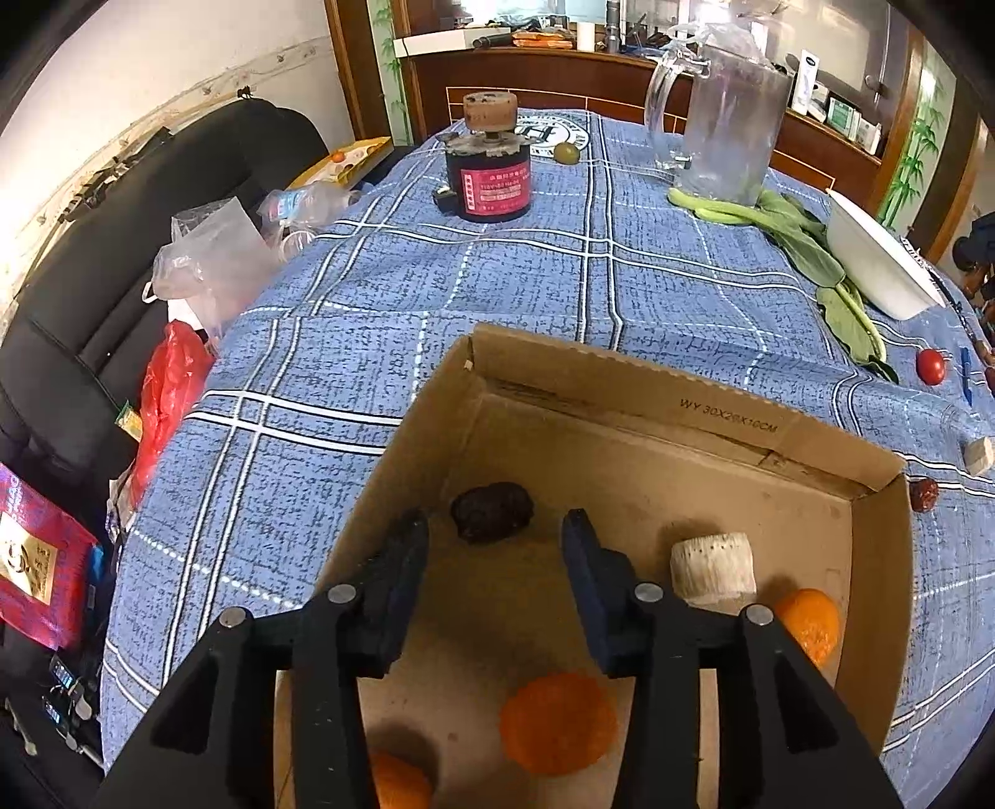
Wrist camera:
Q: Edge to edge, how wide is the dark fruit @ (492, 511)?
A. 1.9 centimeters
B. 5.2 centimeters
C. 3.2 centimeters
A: A. 1.9 centimeters
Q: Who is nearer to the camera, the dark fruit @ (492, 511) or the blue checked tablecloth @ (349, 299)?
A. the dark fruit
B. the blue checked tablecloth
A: A. the dark fruit
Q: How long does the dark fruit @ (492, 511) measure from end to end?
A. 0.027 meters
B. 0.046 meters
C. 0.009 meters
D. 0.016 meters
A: A. 0.027 meters
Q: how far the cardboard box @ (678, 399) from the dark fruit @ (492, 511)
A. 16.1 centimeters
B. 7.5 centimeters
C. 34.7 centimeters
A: B. 7.5 centimeters
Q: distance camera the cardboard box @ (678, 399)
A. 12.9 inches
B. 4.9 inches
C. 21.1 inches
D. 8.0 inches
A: B. 4.9 inches
